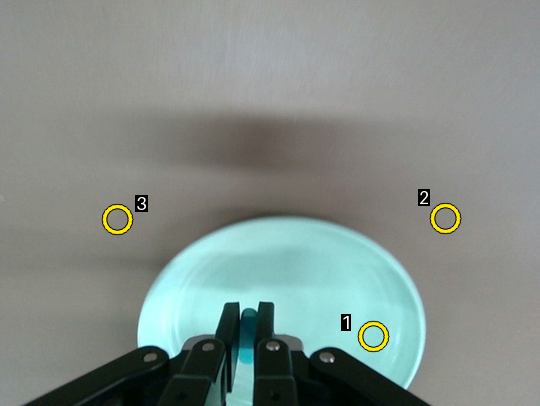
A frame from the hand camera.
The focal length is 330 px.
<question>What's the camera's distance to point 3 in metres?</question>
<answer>0.221 metres</answer>
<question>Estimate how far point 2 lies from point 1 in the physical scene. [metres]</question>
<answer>0.101 metres</answer>
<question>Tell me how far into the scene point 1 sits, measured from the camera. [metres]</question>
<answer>0.243 metres</answer>
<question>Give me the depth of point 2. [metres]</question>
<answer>0.221 metres</answer>
